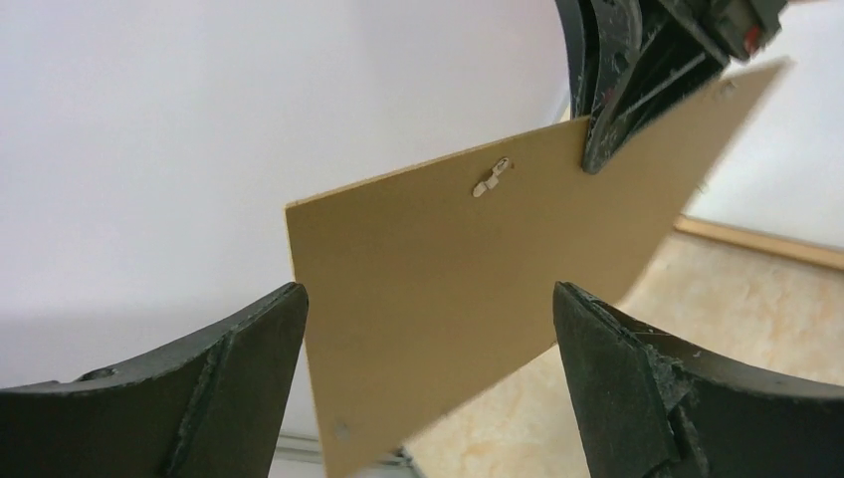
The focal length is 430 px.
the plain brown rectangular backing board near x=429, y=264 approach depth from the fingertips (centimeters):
4.2
